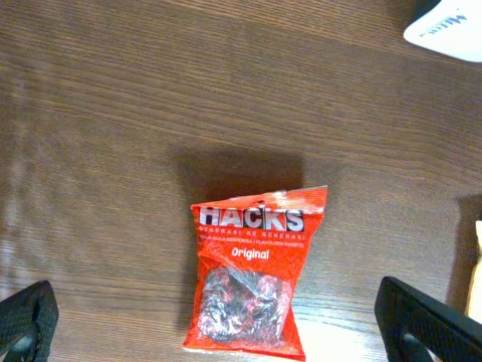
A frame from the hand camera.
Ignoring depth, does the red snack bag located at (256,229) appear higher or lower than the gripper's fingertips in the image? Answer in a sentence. In the image, the red snack bag located at (256,229) appears higher than the gripper's fingertips.
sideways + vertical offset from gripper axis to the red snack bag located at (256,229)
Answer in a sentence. The alignment correction needed for the red snack bag located at (256,229) in gripper coordinates is 1.2 inches to the right and 3.3 inches down.
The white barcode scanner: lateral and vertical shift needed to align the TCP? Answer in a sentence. Move 7.8 inches to the right and 2.6 inches up to align with the white barcode scanner.
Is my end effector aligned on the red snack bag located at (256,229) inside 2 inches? no
